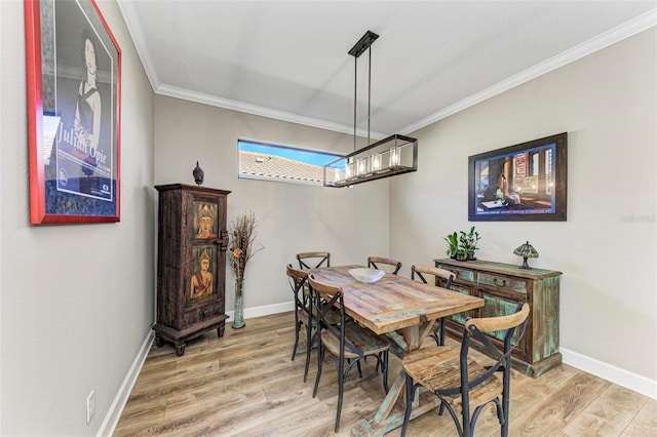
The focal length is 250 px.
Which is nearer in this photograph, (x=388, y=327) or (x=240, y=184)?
(x=388, y=327)

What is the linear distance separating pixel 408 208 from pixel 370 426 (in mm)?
3234

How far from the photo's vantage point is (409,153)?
12.0 feet

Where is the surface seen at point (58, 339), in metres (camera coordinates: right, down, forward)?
(-1.12, 0.50, 1.03)

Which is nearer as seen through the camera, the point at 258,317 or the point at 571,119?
the point at 571,119

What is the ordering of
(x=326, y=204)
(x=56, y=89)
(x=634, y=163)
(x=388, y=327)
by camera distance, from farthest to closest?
(x=326, y=204) → (x=634, y=163) → (x=388, y=327) → (x=56, y=89)

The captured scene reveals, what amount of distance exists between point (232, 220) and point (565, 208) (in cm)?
366

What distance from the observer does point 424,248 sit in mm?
3893

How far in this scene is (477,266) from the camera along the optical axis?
2652mm

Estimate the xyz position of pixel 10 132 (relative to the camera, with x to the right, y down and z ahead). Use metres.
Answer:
(-1.00, -0.27, 0.78)

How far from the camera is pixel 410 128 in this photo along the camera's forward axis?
4.20 meters

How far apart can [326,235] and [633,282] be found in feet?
10.5

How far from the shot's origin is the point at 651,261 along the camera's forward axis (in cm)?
194

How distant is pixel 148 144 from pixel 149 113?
350 mm

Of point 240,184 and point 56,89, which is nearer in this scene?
point 56,89

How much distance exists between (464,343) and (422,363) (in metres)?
0.42

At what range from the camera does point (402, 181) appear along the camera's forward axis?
14.1 feet

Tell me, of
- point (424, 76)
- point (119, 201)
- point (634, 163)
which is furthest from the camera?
point (424, 76)

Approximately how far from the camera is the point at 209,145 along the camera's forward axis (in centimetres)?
319

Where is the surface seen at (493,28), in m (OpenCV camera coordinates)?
(1.36, -1.57, 2.05)

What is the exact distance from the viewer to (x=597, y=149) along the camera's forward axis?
2221 mm

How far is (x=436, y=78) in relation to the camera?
2.78m

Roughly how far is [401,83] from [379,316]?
263 cm
